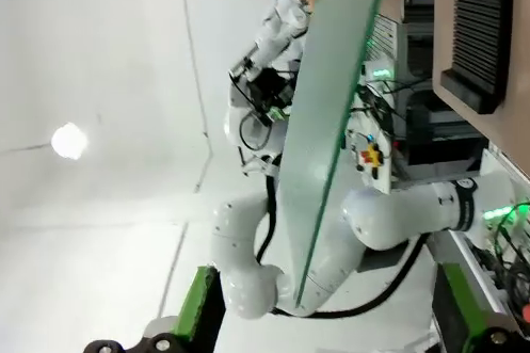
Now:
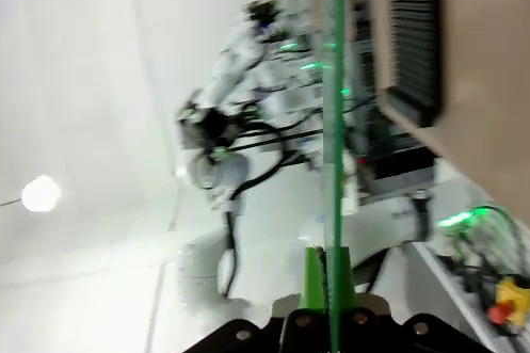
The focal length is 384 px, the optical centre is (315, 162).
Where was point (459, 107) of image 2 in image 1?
[518, 96]
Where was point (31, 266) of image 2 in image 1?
[53, 213]
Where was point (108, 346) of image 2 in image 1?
[121, 299]
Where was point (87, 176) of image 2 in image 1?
[120, 130]
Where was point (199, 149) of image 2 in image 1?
[249, 108]
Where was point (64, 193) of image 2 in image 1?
[91, 144]
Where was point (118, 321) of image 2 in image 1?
[135, 276]
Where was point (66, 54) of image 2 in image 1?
[110, 8]
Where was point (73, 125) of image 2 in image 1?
[110, 78]
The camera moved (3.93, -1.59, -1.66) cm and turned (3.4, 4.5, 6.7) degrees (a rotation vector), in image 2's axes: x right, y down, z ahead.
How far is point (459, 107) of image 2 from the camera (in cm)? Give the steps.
In image 1: (518, 96)
Lens distortion: too large to triangulate
Estimated depth ≈ 57.5 cm
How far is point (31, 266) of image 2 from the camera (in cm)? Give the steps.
In image 1: (53, 213)
Lens distortion: too large to triangulate
Estimated depth ≈ 368.4 cm
